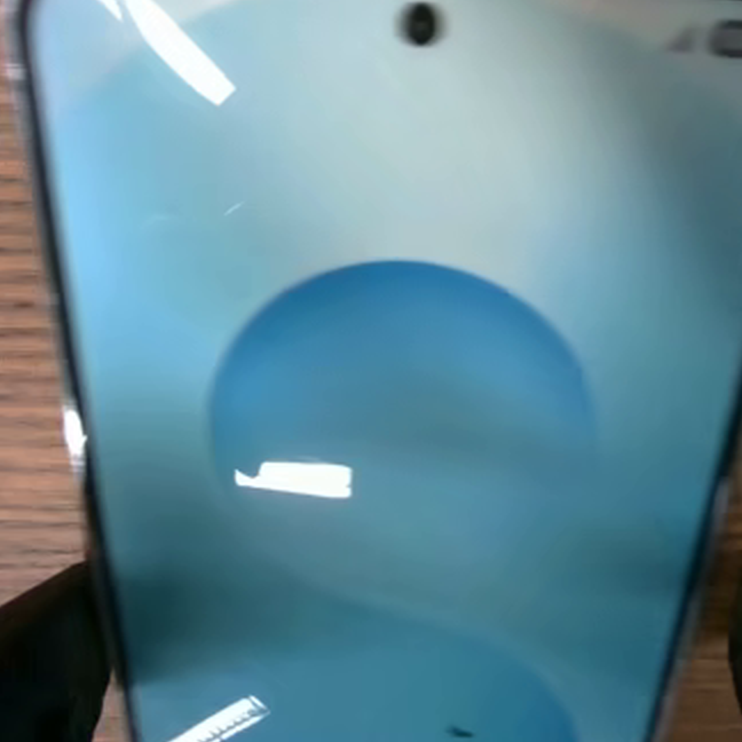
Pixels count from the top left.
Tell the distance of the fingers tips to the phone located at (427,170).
Estimated at 56 millimetres.

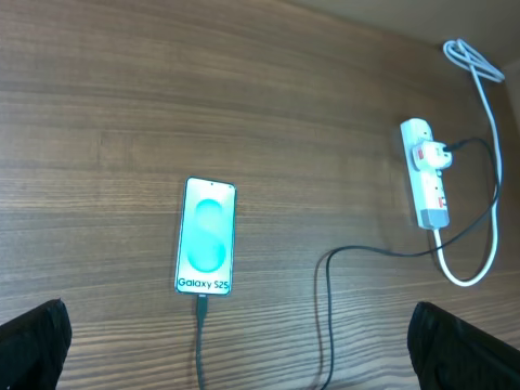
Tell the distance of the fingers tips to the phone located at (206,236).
Estimated at 352 millimetres.

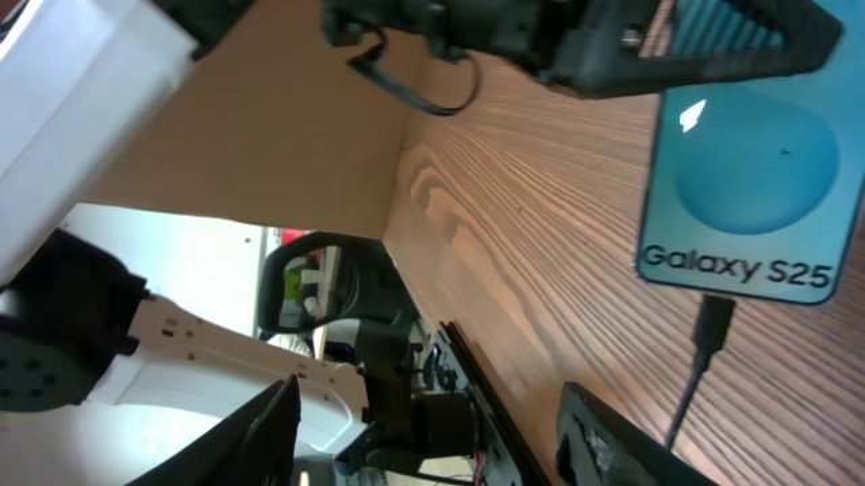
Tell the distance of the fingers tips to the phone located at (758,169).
Estimated at 155 millimetres.

